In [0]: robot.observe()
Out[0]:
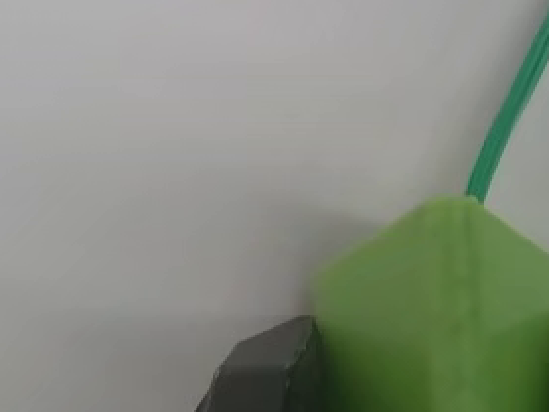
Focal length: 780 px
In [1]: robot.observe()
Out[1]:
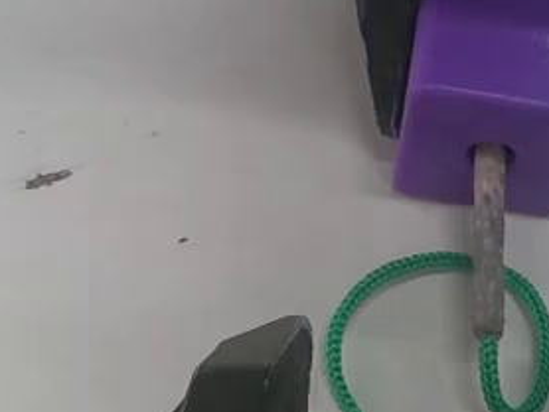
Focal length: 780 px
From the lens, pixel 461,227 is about 5.0 inches away.
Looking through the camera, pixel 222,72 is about 5.8 inches away.
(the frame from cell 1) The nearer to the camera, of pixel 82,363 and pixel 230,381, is pixel 230,381.
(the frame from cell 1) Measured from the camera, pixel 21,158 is 5.5 inches away.
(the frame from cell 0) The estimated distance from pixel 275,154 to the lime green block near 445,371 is 1.7 inches.
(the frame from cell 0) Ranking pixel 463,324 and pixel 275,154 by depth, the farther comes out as pixel 275,154.
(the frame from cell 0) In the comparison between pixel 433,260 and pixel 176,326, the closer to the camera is pixel 433,260.
